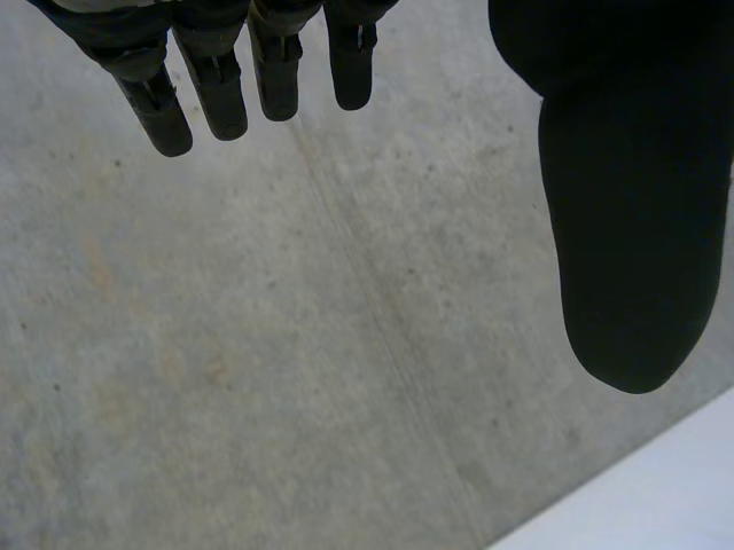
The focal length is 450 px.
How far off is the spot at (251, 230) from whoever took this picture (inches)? 26.8
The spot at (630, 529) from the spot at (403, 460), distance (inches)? 12.2
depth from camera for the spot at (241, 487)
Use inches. 24.1
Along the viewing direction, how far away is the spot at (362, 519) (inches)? 25.1
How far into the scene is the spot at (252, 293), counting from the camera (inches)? 26.1
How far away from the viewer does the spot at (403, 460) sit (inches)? 26.2
